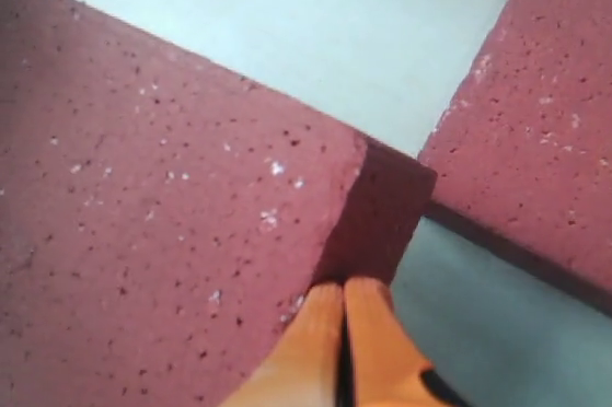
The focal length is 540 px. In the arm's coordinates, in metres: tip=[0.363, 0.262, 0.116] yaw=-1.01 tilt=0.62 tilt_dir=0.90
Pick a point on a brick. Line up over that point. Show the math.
Brick: pixel (179, 198)
Going straight down, the gripper lands at: (409, 310)
Offset right in the picture ≈ -0.037 m
Offset up in the picture ≈ 0.027 m
Picture right, in the arm's axes = (cos(yaw), sin(yaw)) = (cos(-1.01), sin(-1.01)) = (0.532, -0.847)
Picture up, in the arm's axes = (-sin(yaw), cos(yaw)) = (0.847, 0.532)
Move = offset right × picture right + offset up × picture up = -0.037 × (0.532, -0.847) + 0.027 × (0.847, 0.532) = (0.003, 0.046) m
Goal = tip + move = (0.363, 0.262) + (0.003, 0.046) = (0.366, 0.308) m
Length of the move = √(0.003² + 0.046²) = 0.046 m
Already lined up (within 0.02 m)? 0.046 ≥ 0.02, so no
